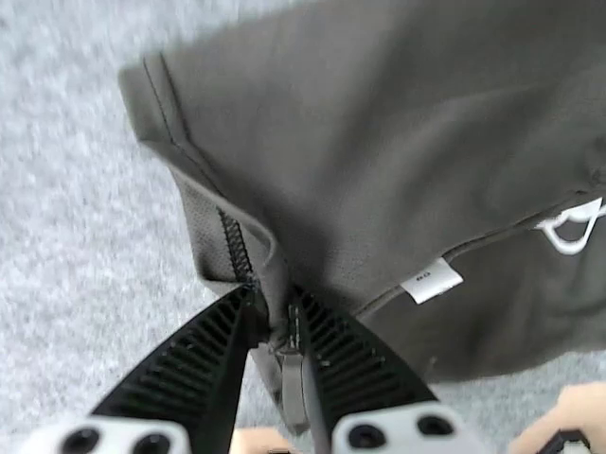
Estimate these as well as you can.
A string stretched from the white label at column 431, row 281 to the point at column 98, row 361 would measure 17.9 cm.
The straight-line distance between the point at column 383, row 380 and the point at column 302, row 58 is 12.4 cm.
The camera is separated from the white label at column 431, row 281 by 18.9 cm.
The distance from the camera to the point at column 596, row 207 comes out to 18.4 cm.
For the point at column 383, row 380 versus the point at column 302, row 58, the deeper object is the point at column 302, row 58.
